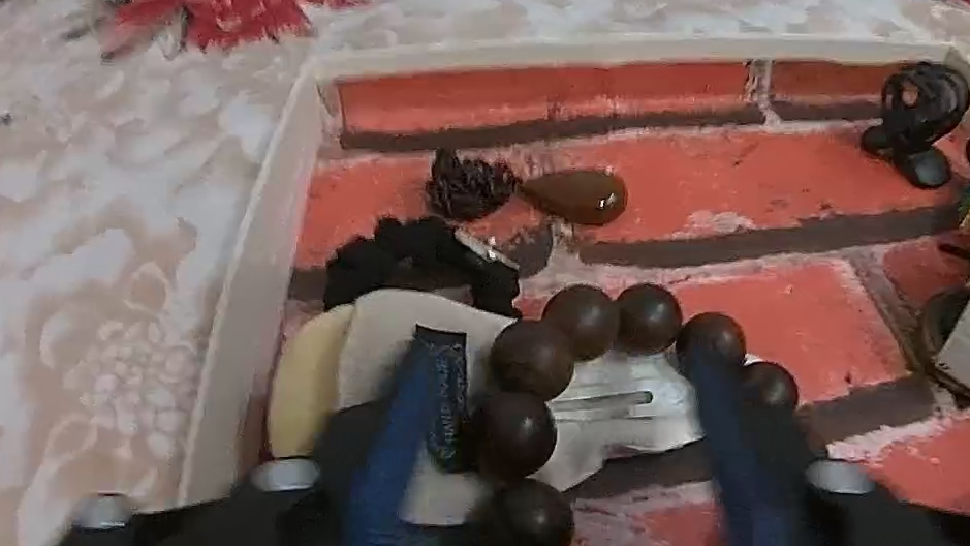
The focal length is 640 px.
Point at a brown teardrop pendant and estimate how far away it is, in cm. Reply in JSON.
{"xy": [574, 194], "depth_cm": 22.7}
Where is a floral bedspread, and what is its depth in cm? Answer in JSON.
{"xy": [138, 87], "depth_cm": 31.1}
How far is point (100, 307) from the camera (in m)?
0.185
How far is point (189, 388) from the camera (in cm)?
16.4
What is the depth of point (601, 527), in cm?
14.1
